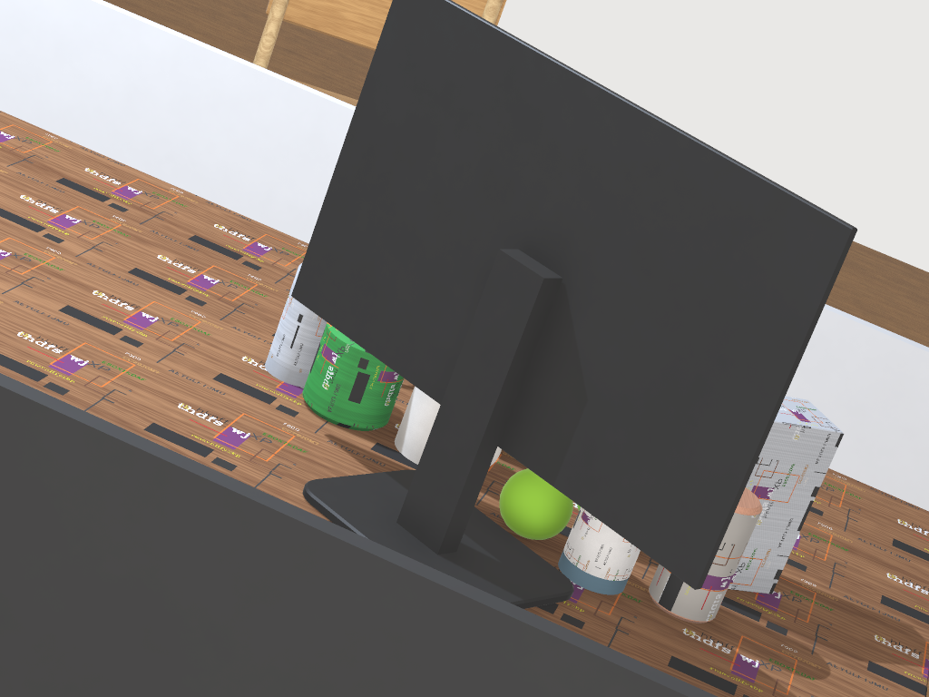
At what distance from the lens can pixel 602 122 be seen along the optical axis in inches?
69.77

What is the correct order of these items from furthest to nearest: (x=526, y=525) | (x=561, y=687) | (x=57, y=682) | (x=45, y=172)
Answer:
(x=45, y=172), (x=526, y=525), (x=57, y=682), (x=561, y=687)

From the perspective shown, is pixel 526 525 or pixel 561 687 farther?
pixel 526 525

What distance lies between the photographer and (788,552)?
205.5 cm

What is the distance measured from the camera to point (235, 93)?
8.517ft

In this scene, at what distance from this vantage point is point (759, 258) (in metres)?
1.674

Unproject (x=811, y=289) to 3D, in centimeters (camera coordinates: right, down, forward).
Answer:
(26.6, -4.5, 164.3)

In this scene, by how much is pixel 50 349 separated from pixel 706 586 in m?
0.648

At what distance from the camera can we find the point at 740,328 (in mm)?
1688

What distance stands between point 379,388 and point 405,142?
10.67 inches

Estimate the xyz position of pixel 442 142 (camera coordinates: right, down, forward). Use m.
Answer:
(-0.020, -0.182, 1.891)

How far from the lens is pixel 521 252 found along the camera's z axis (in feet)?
5.998

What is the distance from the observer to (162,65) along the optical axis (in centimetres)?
261.1

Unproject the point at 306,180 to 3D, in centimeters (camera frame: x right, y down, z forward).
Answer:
(-19.2, -20.4, 260.1)

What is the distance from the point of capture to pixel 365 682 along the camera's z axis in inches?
62.08

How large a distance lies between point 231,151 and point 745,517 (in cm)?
96.7

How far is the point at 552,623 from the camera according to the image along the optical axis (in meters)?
1.546

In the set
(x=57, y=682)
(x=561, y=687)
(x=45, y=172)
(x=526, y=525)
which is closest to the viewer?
(x=561, y=687)

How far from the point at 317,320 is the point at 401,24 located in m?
0.339

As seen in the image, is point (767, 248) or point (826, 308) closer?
point (767, 248)

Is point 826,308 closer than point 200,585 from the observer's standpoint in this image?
No

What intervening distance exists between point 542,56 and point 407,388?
1.733 feet

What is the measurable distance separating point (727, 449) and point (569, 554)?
0.956 ft
